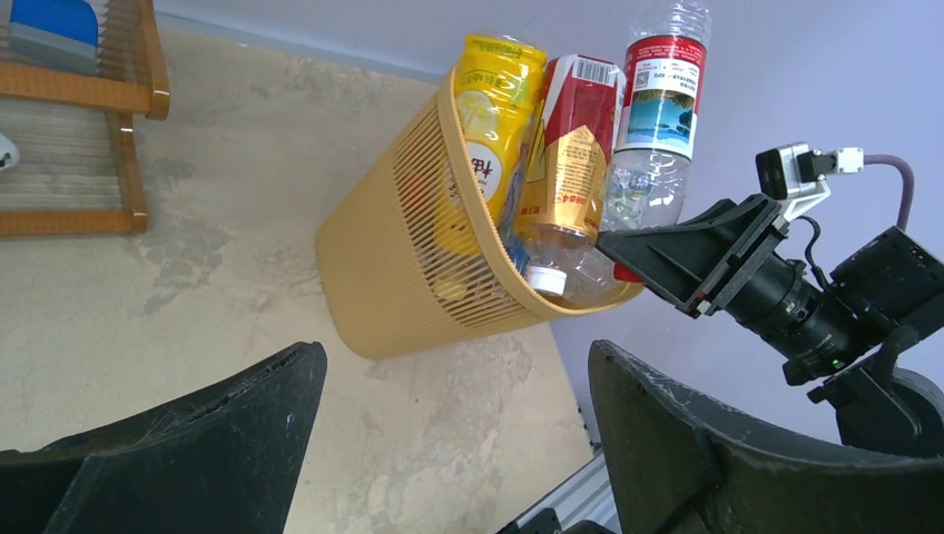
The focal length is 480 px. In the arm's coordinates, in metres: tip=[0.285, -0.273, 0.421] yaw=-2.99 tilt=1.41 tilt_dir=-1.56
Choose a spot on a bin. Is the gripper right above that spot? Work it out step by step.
Bin: pixel (421, 297)
Where the gripper would land: (166, 469)
Gap right in the image ≈ 0.132 m
Gap up in the image ≈ 0.143 m
Image right, in the arm's axes = (cos(yaw), sin(yaw)) = (cos(-2.99), sin(-2.99)) = (-0.989, -0.151)
Image up, in the arm's axes = (-sin(yaw), cos(yaw)) = (0.151, -0.989)
Move = gap right × image right + gap up × image up = 0.132 × (-0.989, -0.151) + 0.143 × (0.151, -0.989) = (-0.109, -0.161) m
Goal = tip + move = (0.285, -0.273) + (-0.109, -0.161) = (0.176, -0.434) m
Distance to move = √((-0.109)² + (-0.161)²) = 0.194 m
Lined up (within 0.02 m)? 0.194 ≥ 0.02, so no
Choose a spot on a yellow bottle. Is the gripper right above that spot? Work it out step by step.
Yellow bottle: pixel (500, 67)
Where the gripper would land: (166, 469)
Gap right in the image ≈ 0.079 m
Gap up in the image ≈ 0.255 m
Image right, in the arm's axes = (cos(yaw), sin(yaw)) = (cos(-2.99), sin(-2.99)) = (-0.989, -0.151)
Image up, in the arm's axes = (-sin(yaw), cos(yaw)) = (0.151, -0.989)
Move = gap right × image right + gap up × image up = 0.079 × (-0.989, -0.151) + 0.255 × (0.151, -0.989) = (-0.040, -0.264) m
Goal = tip + move = (0.285, -0.273) + (-0.040, -0.264) = (0.245, -0.537) m
Distance to move = √((-0.040)² + (-0.264)²) = 0.267 m
Lined up (within 0.02 m)? 0.267 ≥ 0.02, so no
